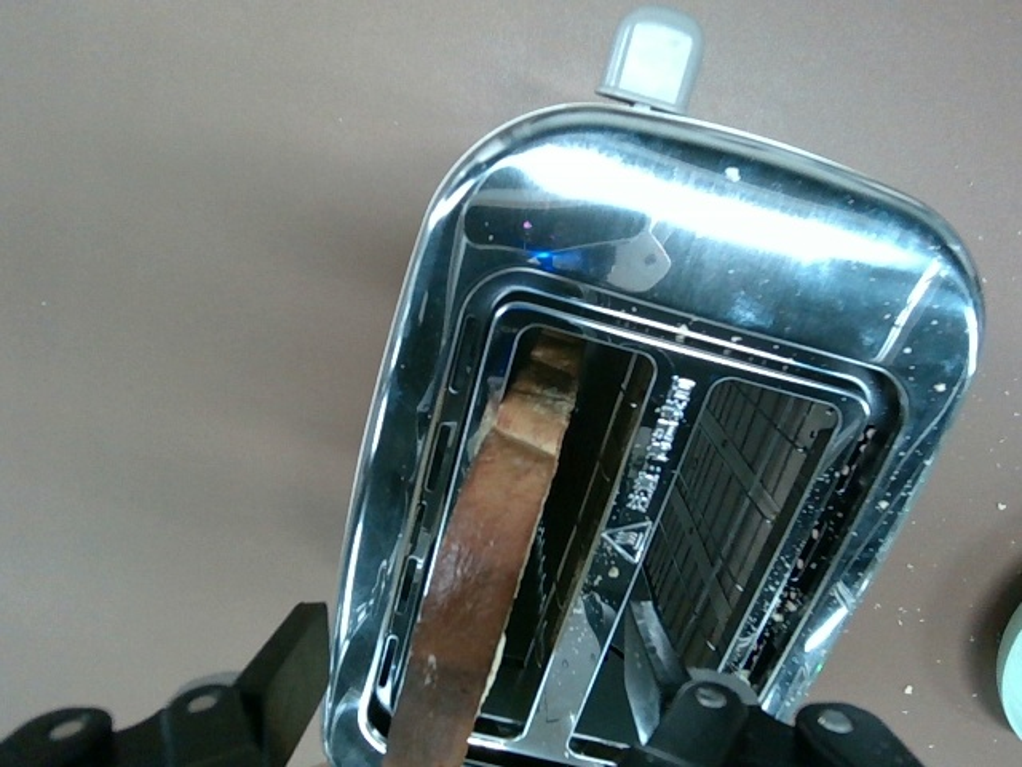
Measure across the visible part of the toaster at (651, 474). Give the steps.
Real size ≈ 15.1 cm
Opposite edges: (375, 396), (890, 542)
Apparent size = √((890 − 375)² + (542 − 396)²) = 535 px
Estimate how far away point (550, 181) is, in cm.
14.3
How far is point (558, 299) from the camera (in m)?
0.153
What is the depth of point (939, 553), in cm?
38.7
